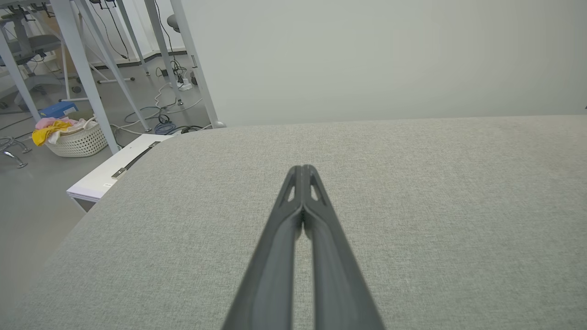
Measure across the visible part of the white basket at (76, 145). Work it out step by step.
True size ~ 13.5 cm
Edges: (70, 132), (82, 156)
Apparent size = sqrt((82 - 70)**2 + (156 - 132)**2) = 27 px
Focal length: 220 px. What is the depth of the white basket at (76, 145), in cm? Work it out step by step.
Depth = focal length * true size / apparent size = 220 * 13.5 / 27 = 110.0 cm
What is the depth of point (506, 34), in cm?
52.2
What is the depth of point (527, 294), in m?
0.186
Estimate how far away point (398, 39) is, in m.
0.556
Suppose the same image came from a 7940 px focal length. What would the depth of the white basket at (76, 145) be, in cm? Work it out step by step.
Depth = focal length * true size / apparent size = 7940 * 13.5 / 27 = 3970.0 cm
